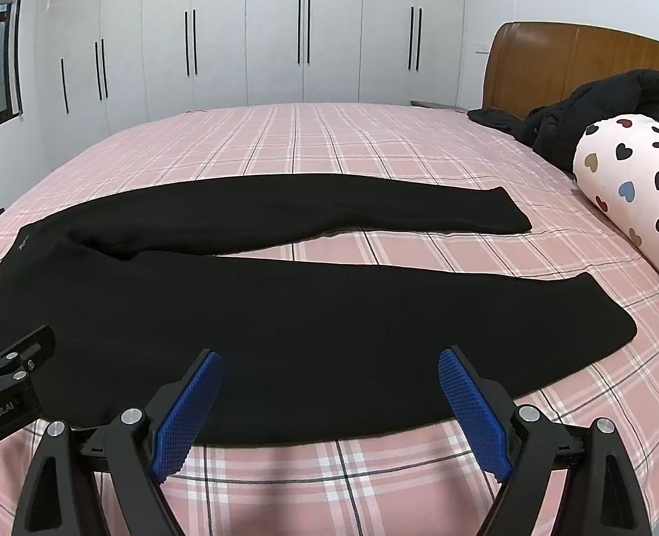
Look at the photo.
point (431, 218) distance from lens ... 0.33 m.
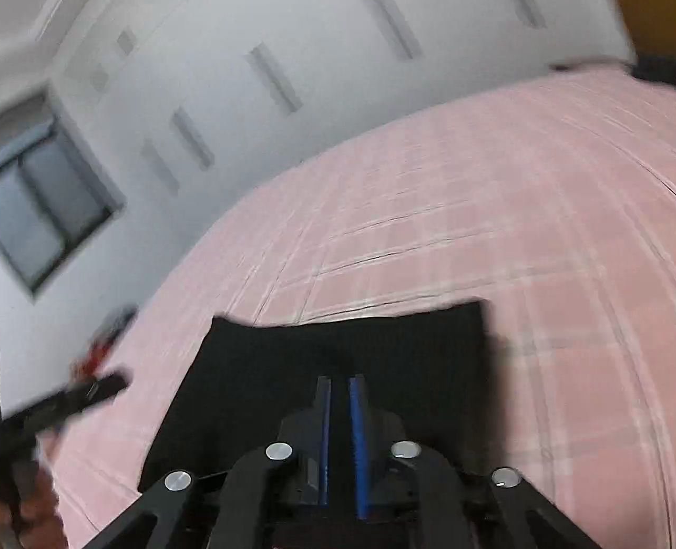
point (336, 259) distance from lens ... 0.42 m.
